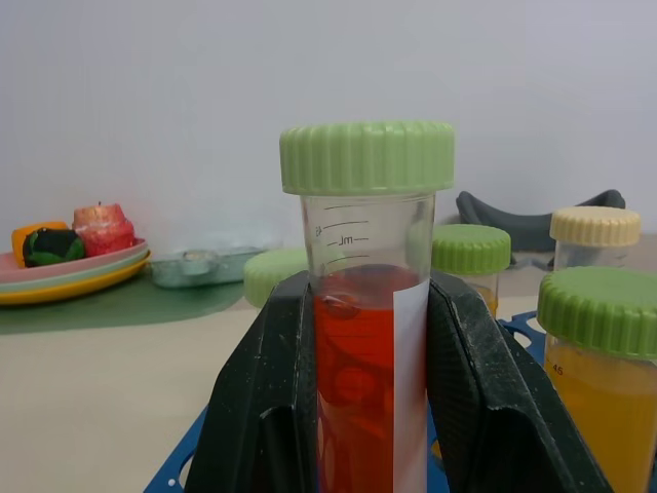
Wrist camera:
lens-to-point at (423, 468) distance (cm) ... 9.2
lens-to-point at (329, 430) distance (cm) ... 8.7
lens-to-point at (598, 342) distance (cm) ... 11.3
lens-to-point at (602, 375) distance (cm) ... 11.6
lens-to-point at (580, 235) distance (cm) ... 20.4
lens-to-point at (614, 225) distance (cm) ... 19.3
